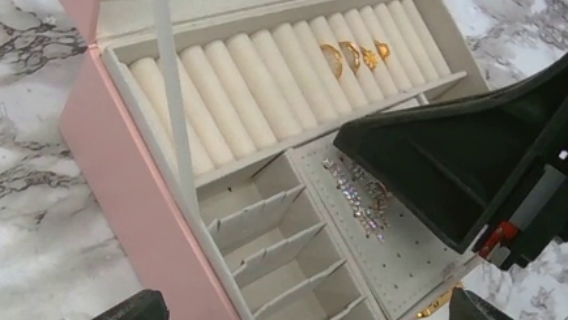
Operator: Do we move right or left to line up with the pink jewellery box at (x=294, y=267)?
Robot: Left
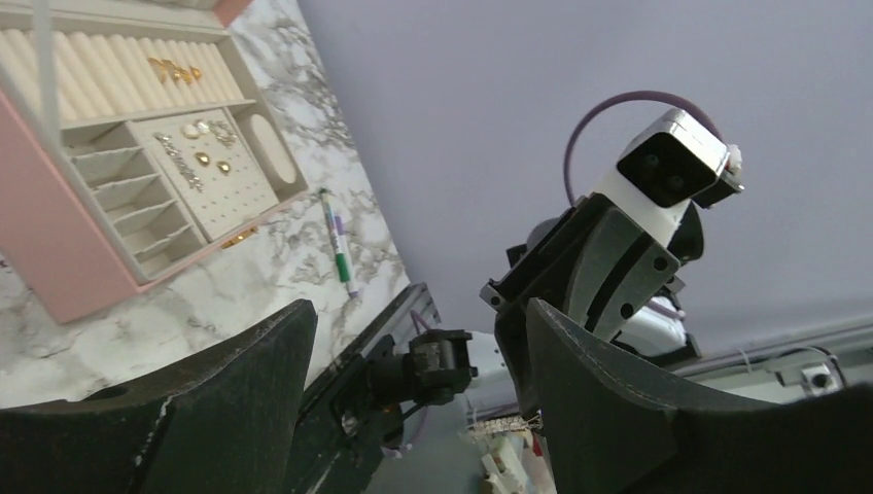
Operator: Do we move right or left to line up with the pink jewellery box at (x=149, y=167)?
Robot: Left
